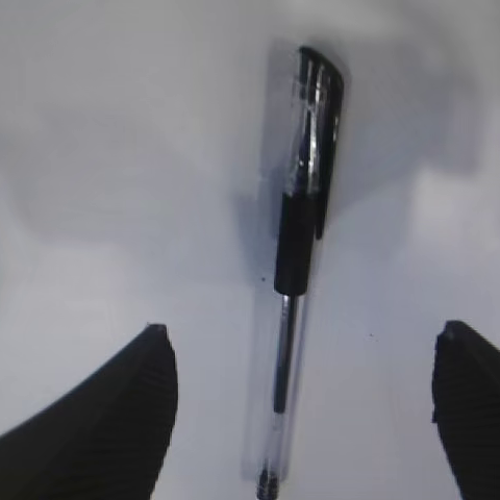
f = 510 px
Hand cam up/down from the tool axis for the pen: up
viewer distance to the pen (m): 0.130
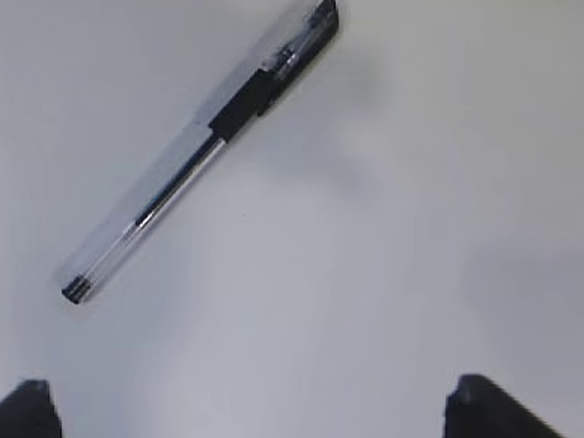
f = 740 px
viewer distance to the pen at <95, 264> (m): 0.278
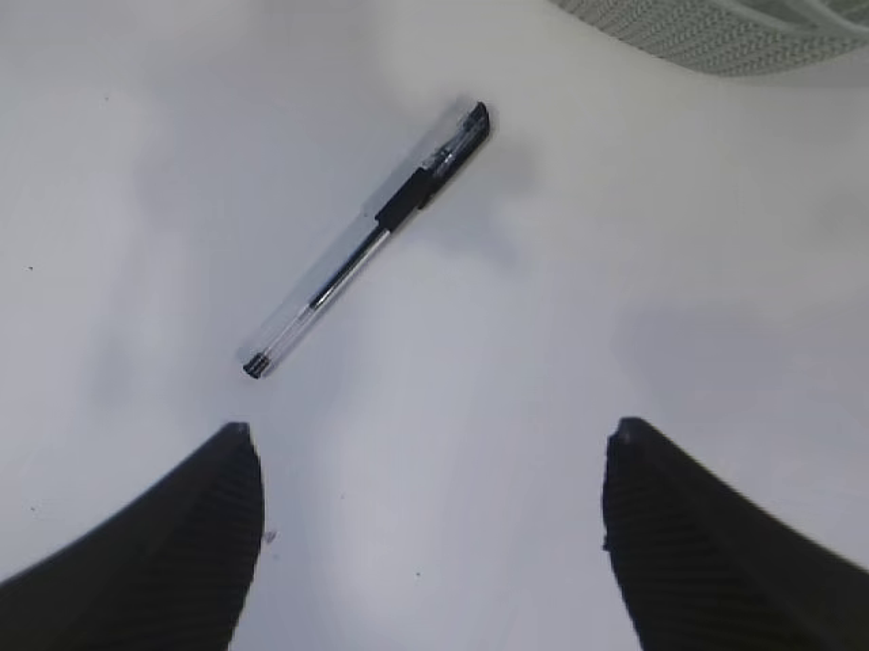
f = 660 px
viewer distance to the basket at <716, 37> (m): 0.250
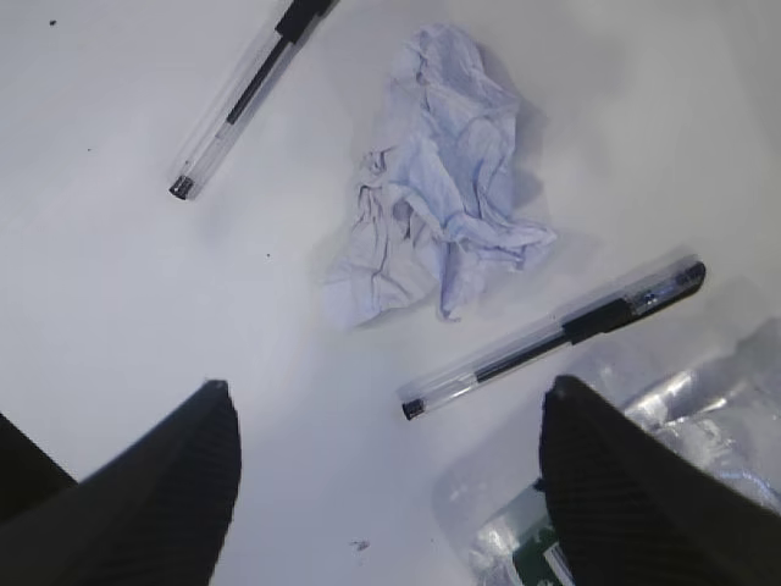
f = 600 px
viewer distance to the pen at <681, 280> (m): 0.271
